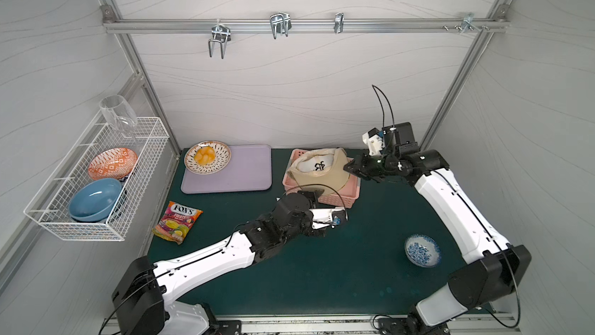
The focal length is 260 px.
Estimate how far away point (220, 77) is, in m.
0.998
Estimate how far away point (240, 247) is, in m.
0.520
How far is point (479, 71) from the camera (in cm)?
91.2
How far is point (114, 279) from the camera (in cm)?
81.5
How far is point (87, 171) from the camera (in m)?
0.666
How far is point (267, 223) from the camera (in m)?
0.593
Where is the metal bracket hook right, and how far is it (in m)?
(467, 21), 0.780 m
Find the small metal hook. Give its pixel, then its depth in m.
(339, 23), 0.797 m
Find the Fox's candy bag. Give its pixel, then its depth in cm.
(178, 218), 98.2 cm
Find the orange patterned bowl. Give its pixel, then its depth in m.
(117, 162), 0.726 m
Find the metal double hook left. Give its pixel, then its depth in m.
(222, 33), 0.798 m
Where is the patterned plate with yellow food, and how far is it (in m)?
(203, 157), 1.155 m
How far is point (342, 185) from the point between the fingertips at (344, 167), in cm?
6.0
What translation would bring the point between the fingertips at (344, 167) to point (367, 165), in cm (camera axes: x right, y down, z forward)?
4.0, -0.4, -10.1
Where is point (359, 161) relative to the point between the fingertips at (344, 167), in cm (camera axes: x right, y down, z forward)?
1.7, -1.4, -10.8
